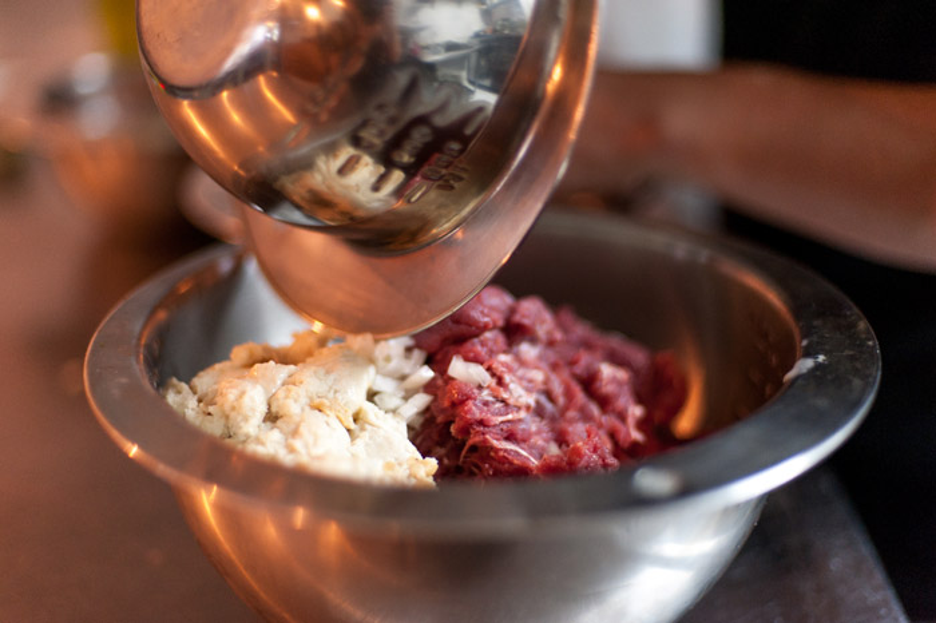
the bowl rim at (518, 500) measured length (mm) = 247
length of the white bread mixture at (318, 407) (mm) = 96
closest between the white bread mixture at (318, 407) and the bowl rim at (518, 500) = bowl rim
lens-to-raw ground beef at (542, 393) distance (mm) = 488
